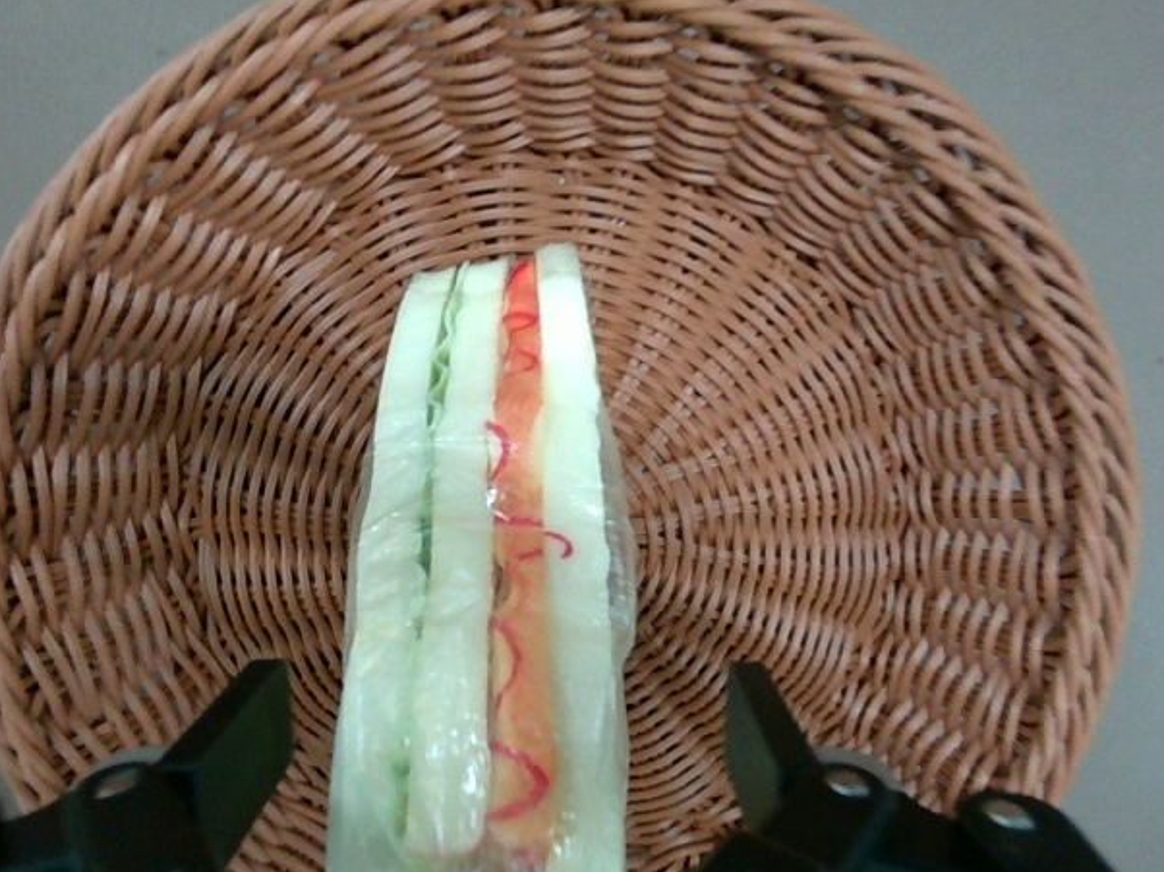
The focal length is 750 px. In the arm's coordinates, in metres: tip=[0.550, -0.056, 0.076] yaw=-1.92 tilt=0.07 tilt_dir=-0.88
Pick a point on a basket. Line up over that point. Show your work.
Basket: at (863, 387)
Where the gripper would land: (514, 675)
Error right in the image ≈ 0.102 m
Error up in the image ≈ 0.058 m
Image right, in the arm's axes = (cos(yaw), sin(yaw)) = (cos(-1.92), sin(-1.92)) = (-0.342, -0.940)
Image up, in the arm's axes = (-sin(yaw), cos(yaw)) = (0.940, -0.342)
Move = error right × image right + error up × image up = 0.102 × (-0.342, -0.940) + 0.058 × (0.940, -0.342) = (0.020, -0.116) m
New position = tip + move = (0.550, -0.056) + (0.020, -0.116) = (0.570, -0.172) m
Length of the move = √(0.020² + (-0.116)²) = 0.118 m
Lined up already (within 0.02 m)? 0.118 ≥ 0.02, so no
